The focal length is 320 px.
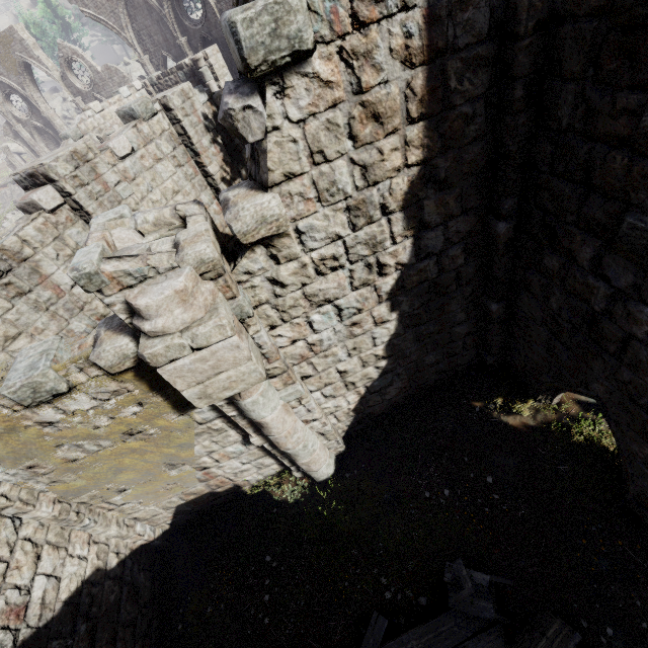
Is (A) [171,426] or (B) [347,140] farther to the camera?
(A) [171,426]

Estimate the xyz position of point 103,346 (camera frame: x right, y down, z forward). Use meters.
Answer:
(-2.84, 0.29, 4.18)

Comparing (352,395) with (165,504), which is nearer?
(352,395)

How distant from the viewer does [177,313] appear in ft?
11.2

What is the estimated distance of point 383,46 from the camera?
3.08 m

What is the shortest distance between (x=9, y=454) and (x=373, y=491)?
6.32 meters

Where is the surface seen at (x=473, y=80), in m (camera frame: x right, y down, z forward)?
(1.63, -2.65, 3.53)

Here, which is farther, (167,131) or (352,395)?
(167,131)

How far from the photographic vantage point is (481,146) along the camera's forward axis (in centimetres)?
405

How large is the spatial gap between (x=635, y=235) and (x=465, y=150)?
6.60ft

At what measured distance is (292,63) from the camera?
9.45ft

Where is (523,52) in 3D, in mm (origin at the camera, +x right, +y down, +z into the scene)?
(2000, -2719, 3240)

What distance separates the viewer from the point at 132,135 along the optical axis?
8508mm

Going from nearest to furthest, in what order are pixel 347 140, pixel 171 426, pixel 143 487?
pixel 347 140 → pixel 171 426 → pixel 143 487

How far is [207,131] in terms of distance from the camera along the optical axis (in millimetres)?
10414

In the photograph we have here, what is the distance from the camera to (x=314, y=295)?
4.70 m

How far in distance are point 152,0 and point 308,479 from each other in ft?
101

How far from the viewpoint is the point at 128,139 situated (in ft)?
27.6

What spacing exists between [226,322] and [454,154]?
3418 mm

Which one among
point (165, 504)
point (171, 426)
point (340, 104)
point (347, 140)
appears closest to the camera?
point (340, 104)

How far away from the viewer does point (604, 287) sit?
150 inches

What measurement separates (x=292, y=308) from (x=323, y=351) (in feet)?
3.82

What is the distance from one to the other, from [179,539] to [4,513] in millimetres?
3865
